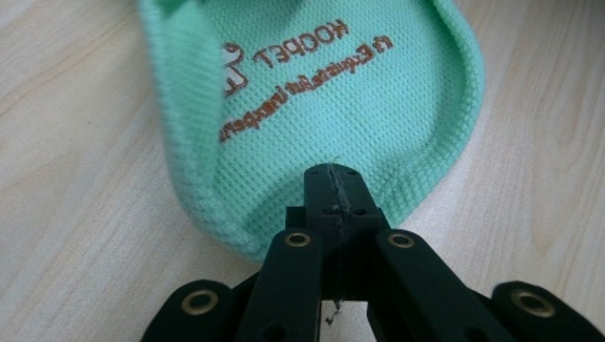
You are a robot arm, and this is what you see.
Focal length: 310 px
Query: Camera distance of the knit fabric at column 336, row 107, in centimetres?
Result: 12.5 cm.
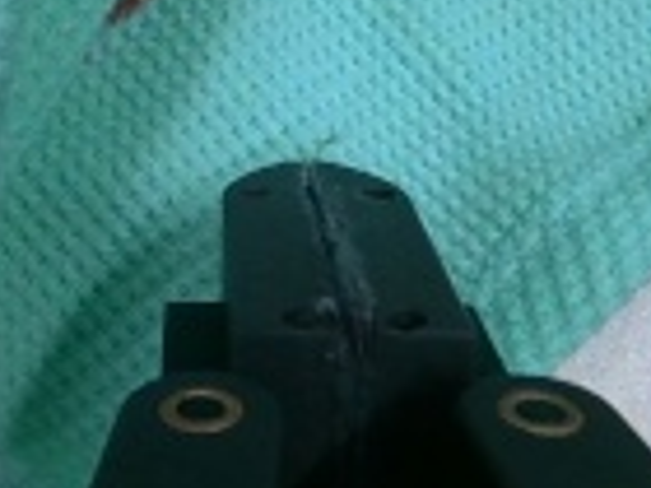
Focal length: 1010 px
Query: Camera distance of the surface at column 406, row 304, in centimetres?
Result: 8.0 cm.
